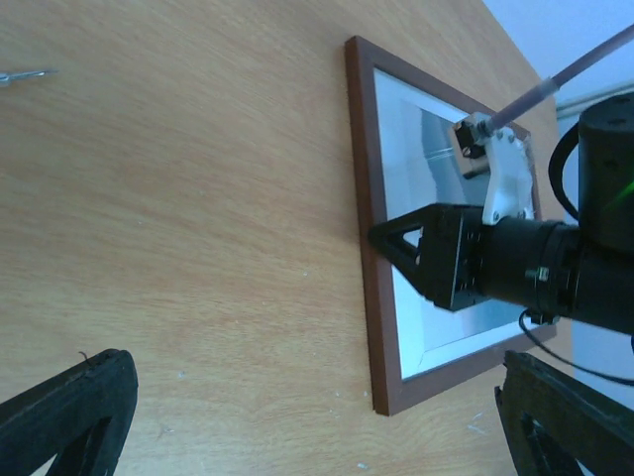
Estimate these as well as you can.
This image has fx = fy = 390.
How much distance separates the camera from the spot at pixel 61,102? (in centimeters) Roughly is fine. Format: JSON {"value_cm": 20}
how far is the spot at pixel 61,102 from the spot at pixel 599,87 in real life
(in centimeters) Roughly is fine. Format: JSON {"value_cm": 95}
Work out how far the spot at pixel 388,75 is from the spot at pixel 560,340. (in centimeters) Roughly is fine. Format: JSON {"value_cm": 57}
